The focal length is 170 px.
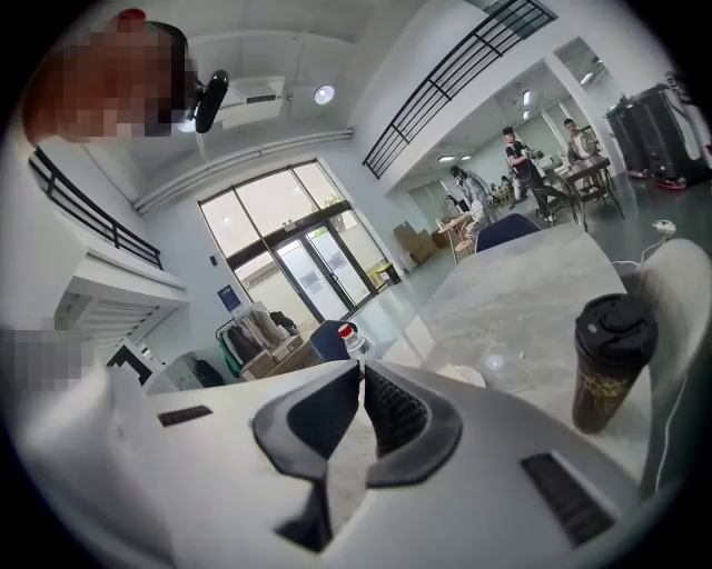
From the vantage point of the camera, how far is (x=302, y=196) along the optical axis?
3747mm

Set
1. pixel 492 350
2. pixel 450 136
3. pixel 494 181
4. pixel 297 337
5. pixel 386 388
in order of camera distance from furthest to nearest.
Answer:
pixel 494 181 → pixel 450 136 → pixel 297 337 → pixel 492 350 → pixel 386 388

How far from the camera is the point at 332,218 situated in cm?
400.4

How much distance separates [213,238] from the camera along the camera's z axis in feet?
8.586

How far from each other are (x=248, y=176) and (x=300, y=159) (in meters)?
1.408

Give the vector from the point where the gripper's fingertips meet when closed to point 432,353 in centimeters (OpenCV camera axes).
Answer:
(21.4, 16.1, 33.4)

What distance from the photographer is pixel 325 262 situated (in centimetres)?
376.3

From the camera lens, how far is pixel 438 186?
200.18 inches

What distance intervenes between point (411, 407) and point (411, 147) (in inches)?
186.40

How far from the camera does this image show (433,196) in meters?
5.009

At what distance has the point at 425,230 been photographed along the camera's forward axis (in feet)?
15.391

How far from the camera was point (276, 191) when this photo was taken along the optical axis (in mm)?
3492

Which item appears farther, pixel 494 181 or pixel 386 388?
pixel 494 181

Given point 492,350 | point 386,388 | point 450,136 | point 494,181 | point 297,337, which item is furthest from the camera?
point 494,181

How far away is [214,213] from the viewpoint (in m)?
2.777

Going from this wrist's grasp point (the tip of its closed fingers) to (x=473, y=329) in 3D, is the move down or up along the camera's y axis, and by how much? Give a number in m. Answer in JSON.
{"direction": "down", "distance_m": 0.085}

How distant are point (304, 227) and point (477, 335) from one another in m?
3.890

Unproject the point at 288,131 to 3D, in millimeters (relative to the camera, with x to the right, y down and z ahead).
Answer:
(-1790, -3715, 3187)

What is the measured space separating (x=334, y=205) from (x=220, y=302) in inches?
132.61

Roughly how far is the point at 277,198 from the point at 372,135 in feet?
9.968

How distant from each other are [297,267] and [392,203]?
316.6cm

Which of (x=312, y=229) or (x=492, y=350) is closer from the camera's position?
(x=492, y=350)

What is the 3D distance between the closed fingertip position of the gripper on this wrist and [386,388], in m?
0.035

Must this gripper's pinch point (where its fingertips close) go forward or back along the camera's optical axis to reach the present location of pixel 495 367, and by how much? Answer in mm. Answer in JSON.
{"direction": "forward", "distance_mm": 161}

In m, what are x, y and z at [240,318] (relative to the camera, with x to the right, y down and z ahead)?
(-1.943, 0.624, 2.361)

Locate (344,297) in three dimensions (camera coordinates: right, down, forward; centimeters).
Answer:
(-36.6, 39.3, 379.9)

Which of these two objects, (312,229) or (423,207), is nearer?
(312,229)
